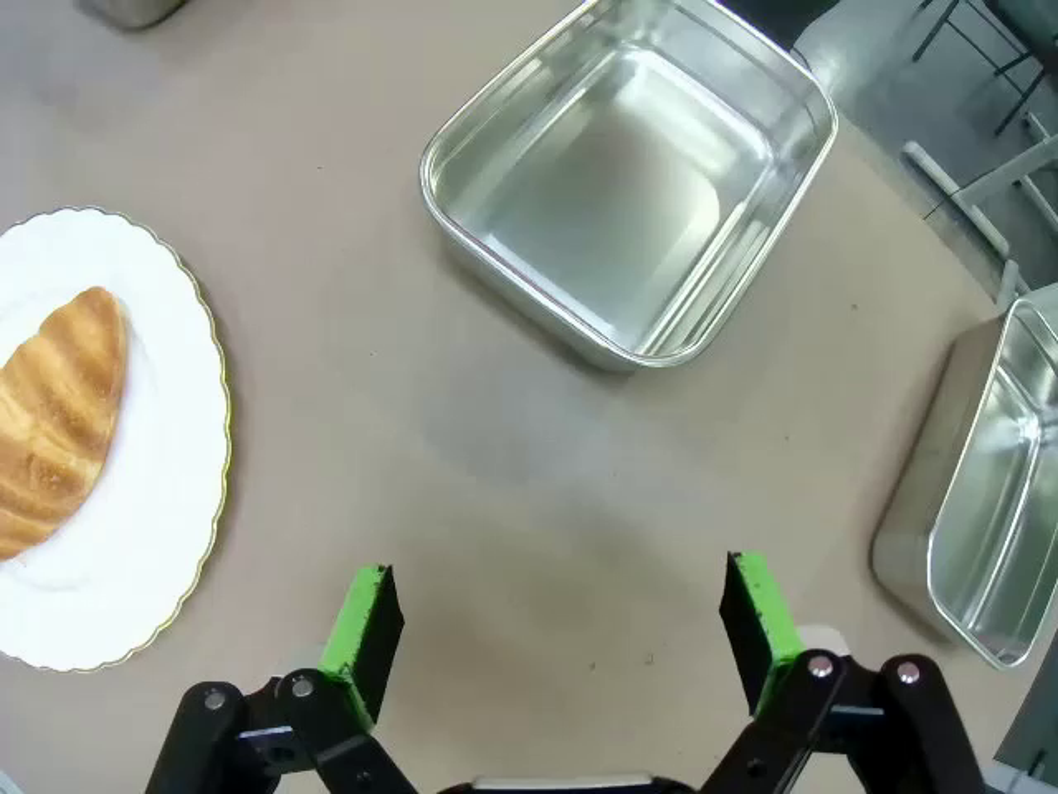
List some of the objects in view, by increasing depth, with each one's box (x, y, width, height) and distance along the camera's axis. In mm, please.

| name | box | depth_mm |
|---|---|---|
| bread roll | [0, 286, 126, 273] | 195 |
| white plate | [0, 208, 230, 464] | 209 |
| metal loaf pan | [420, 0, 416, 369] | 274 |
| metal loaf pan | [871, 289, 187, 379] | 281 |

